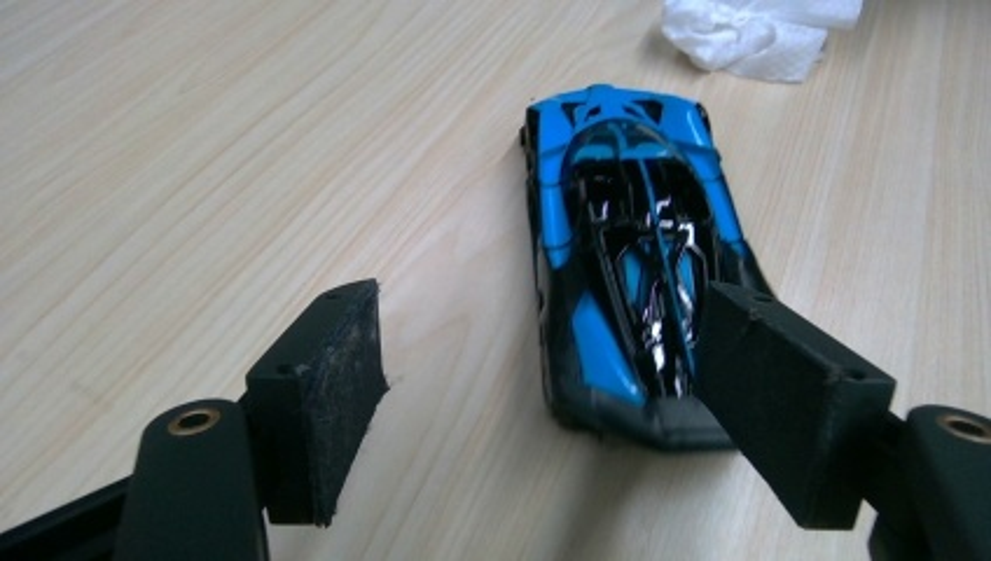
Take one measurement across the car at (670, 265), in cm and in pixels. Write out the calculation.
Real size ≈ 6.1 cm
Edge pixels: (537, 277), (754, 258)
Size in pixels = √((754 − 537)² + (277 − 258)²) = 218 px
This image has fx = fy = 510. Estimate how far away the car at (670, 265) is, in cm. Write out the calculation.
Depth = focal length × real size / size in pixels = 510 × 6.1 / 218 = 14.3 cm
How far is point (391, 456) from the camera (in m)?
0.146
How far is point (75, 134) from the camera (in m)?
0.231
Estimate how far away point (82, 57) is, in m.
0.265
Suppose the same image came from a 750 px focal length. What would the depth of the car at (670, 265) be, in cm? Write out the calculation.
Depth = focal length × real size / size in pixels = 750 × 6.1 / 218 = 21.0 cm
